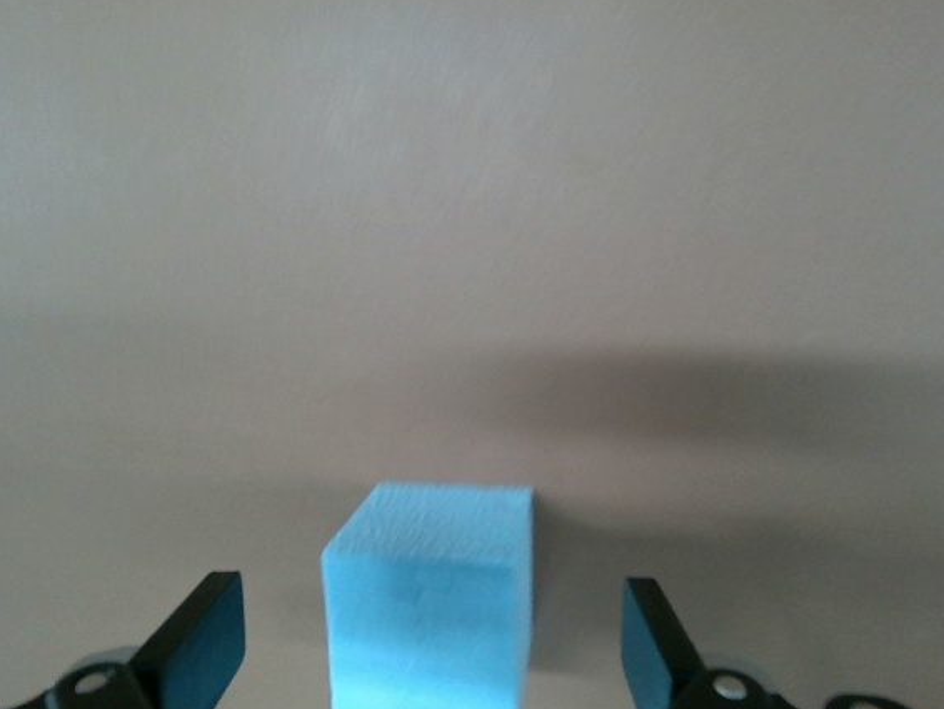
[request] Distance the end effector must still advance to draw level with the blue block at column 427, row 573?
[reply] 0.8in more.
